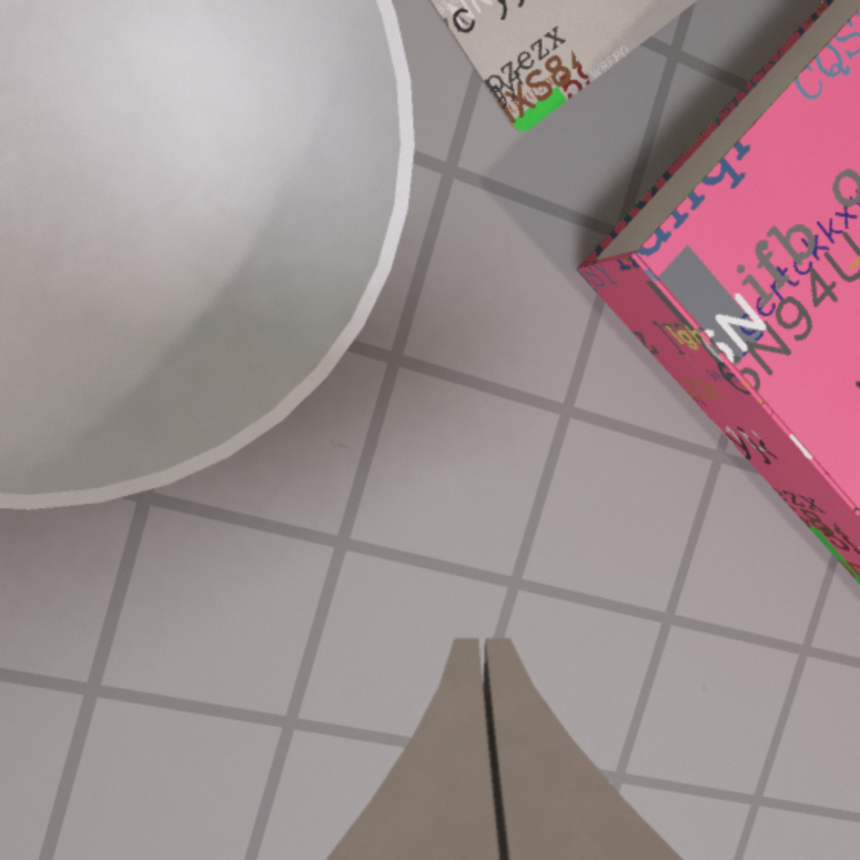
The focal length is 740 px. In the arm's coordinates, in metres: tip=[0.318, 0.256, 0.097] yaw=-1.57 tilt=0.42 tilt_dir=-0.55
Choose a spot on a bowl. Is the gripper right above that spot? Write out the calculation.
Bowl: at (185, 226)
Where the gripper would land: (364, 506)
Error right in the picture ≈ -0.042 m
Error up in the picture ≈ 0.069 m
Picture right, in the arm's axes = (cos(yaw), sin(yaw)) = (cos(-1.57), sin(-1.57)) = (0.001, -1.000)
Picture up, in the arm's axes = (-sin(yaw), cos(yaw)) = (1.000, 0.001)
Move = error right × picture right + error up × picture up = -0.042 × (0.001, -1.000) + 0.069 × (1.000, 0.001) = (0.069, 0.042) m
New position = tip + move = (0.318, 0.256) + (0.069, 0.042) = (0.387, 0.298) m
Length of the move = √(0.069² + 0.042²) = 0.081 m
Lined up (within 0.02 m)? 0.081 ≥ 0.02, so no
